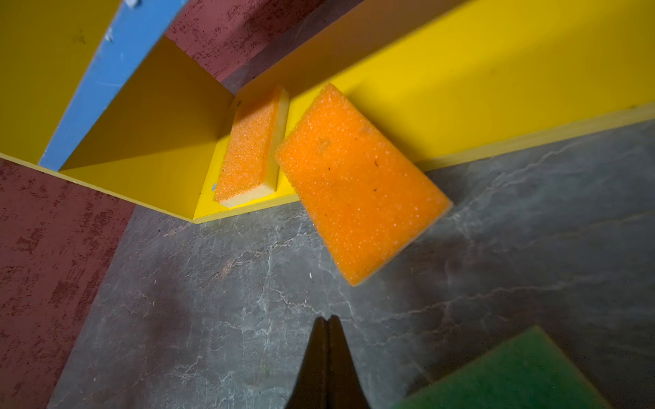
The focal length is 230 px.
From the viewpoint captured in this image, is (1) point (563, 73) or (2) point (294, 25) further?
(2) point (294, 25)

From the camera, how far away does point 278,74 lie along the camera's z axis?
29.3 centimetres

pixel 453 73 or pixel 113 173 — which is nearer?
pixel 453 73

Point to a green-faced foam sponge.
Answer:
(524, 372)

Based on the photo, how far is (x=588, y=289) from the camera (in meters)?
0.091

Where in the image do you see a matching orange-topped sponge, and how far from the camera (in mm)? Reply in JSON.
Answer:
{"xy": [248, 148], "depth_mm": 226}

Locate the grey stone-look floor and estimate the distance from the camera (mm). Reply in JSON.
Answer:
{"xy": [198, 319], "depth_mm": 226}

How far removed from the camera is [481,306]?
0.352 ft

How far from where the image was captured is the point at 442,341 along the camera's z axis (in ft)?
0.364

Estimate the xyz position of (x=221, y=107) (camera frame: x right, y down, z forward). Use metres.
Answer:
(-0.150, -0.126, 0.343)

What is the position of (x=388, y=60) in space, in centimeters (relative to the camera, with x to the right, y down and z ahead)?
(5.3, -10.3, 18.5)

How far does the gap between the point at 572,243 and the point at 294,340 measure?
0.157 m

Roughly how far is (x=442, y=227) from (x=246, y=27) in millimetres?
447

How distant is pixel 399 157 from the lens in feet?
0.416

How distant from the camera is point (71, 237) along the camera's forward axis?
45.6cm

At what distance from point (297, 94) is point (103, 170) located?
0.203 meters

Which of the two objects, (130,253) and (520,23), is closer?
(520,23)

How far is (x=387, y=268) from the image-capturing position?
13.9cm

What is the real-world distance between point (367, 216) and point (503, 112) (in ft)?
0.287

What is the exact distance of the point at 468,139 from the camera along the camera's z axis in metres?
0.127
